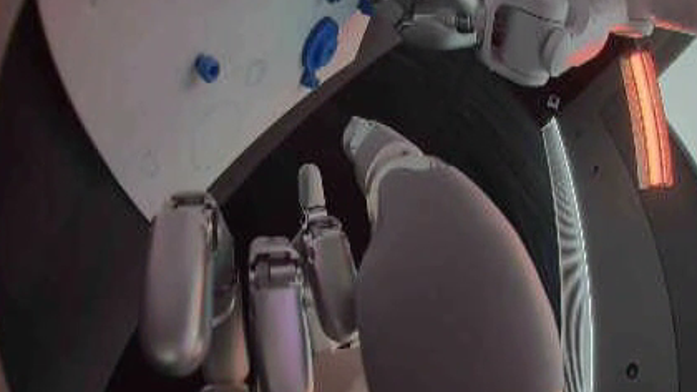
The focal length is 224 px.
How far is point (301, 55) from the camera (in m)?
0.23
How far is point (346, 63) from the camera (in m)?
0.38
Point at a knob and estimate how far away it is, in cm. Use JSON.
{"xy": [319, 44], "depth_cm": 23.0}
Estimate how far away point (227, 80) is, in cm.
15.1
